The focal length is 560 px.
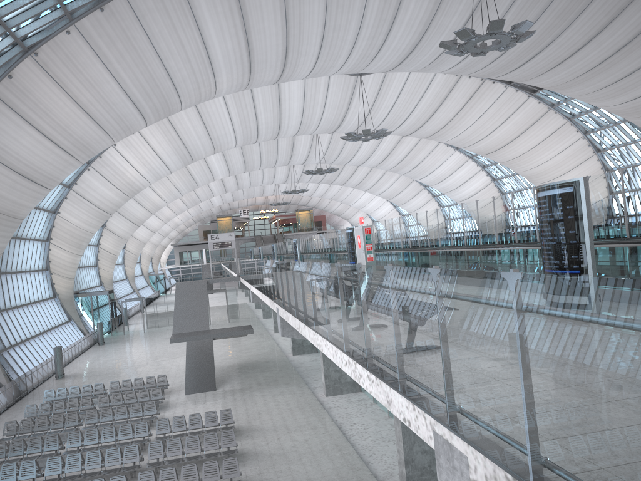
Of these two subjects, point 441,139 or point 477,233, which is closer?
point 477,233

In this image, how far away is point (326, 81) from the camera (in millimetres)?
43161

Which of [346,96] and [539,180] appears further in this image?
[539,180]

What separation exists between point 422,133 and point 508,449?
51.8 m

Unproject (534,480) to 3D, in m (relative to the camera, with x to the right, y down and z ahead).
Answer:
(1.03, 1.15, 2.66)

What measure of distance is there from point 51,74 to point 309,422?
17.9 m

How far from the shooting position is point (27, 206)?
2871 centimetres

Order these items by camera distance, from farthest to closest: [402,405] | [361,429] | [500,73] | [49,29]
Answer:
[500,73] > [49,29] > [361,429] > [402,405]

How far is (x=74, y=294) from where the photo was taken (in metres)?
49.3

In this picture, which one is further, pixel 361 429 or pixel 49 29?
pixel 49 29

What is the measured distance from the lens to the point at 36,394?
94.6ft

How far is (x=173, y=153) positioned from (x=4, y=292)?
54.4 feet

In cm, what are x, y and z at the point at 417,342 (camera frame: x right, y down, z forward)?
(71, 75, 407)

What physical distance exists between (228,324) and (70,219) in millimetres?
16139

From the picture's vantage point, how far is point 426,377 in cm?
396

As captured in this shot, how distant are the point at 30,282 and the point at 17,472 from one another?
25879 mm

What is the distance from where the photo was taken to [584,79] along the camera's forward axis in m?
35.1

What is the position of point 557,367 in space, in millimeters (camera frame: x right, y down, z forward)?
(1025, 548, 2401)

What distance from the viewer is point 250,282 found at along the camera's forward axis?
75.0 feet

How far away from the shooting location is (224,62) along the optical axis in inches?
1107

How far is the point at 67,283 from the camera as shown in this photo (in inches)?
1790

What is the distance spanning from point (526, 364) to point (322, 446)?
1593cm

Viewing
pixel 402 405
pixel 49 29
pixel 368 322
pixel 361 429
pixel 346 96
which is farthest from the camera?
pixel 346 96
